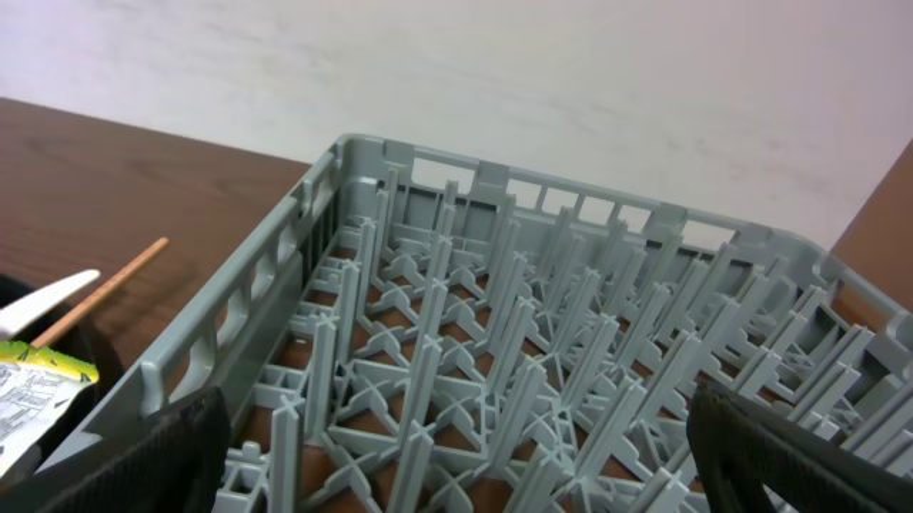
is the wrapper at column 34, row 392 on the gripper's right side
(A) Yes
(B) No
B

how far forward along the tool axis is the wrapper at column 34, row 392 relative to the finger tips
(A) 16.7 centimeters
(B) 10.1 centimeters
B

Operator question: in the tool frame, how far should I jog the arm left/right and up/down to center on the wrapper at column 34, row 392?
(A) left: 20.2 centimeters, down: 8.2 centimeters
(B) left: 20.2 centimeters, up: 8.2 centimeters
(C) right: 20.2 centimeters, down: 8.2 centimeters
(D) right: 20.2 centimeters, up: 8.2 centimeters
A

